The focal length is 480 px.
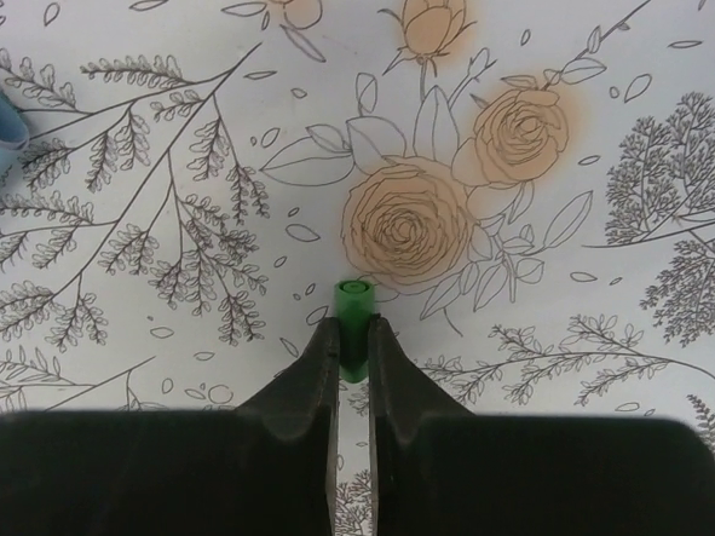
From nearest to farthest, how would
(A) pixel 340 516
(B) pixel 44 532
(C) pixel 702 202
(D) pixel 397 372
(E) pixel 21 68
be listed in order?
(B) pixel 44 532, (D) pixel 397 372, (E) pixel 21 68, (C) pixel 702 202, (A) pixel 340 516

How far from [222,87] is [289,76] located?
0.059 ft

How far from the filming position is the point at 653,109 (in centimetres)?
13.1

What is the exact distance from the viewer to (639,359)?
0.538 feet

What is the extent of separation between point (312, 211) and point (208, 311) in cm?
4.7

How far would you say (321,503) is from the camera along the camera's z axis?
0.064 m

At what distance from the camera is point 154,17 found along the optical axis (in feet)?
0.384

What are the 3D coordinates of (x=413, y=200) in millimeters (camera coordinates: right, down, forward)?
(16, -20, 138)

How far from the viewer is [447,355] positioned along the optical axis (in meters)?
0.159

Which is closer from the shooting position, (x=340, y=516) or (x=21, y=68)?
(x=21, y=68)

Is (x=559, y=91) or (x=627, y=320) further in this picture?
(x=627, y=320)

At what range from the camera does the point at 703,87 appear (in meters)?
0.129

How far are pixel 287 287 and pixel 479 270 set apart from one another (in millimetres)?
60

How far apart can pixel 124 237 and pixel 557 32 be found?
0.434 feet

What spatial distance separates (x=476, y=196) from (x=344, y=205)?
0.039m

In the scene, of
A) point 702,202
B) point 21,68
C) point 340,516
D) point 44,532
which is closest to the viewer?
point 44,532

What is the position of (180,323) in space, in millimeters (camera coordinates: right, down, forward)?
(-56, 18, 150)

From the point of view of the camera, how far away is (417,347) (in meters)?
0.158

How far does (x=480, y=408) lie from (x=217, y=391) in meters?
0.092

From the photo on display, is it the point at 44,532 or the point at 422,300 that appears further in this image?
the point at 422,300

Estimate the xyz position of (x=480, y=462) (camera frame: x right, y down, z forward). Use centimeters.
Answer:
(0.8, 1.3, 3.2)

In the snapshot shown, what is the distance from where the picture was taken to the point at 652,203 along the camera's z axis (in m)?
0.142

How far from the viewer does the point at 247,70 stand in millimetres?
123
